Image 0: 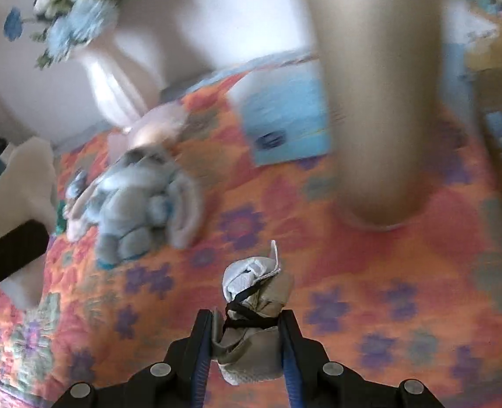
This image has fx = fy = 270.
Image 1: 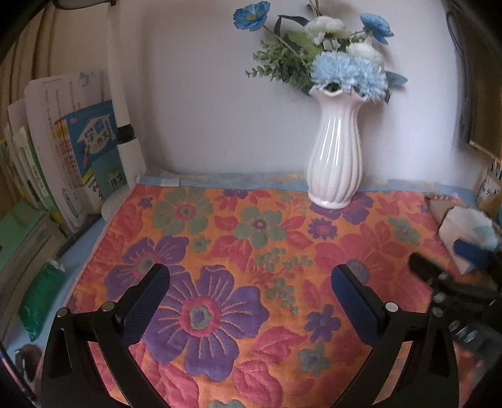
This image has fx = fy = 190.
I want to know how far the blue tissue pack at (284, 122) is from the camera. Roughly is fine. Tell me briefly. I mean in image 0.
0.20 meters or so.
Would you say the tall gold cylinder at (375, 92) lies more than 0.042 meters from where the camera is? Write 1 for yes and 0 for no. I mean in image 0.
1
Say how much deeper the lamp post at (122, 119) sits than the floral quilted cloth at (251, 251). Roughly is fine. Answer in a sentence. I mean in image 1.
I'd say 0.06 meters.
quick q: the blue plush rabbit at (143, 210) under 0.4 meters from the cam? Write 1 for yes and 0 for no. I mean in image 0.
1
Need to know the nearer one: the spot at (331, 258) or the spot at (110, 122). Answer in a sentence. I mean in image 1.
The spot at (331, 258) is closest.
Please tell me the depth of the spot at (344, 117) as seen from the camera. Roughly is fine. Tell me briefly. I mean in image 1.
Around 0.20 meters.
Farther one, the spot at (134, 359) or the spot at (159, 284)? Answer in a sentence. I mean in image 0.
The spot at (159, 284) is deeper.
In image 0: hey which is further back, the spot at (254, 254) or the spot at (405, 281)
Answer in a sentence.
My answer is the spot at (254, 254).
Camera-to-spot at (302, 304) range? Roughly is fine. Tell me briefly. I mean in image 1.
0.16 meters, roughly.
